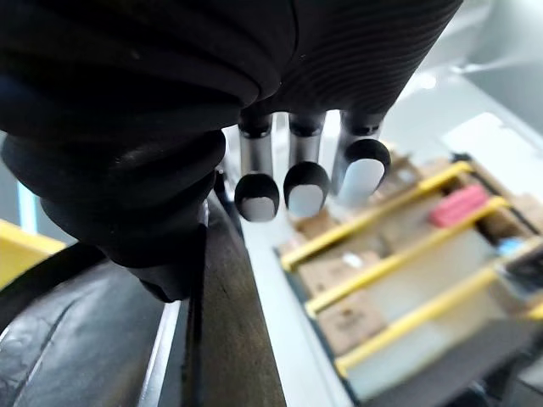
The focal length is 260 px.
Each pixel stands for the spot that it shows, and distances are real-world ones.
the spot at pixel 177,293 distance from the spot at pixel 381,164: 10.2 cm
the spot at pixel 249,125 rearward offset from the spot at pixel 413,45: 5.1 cm
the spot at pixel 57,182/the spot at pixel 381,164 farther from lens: The spot at pixel 381,164
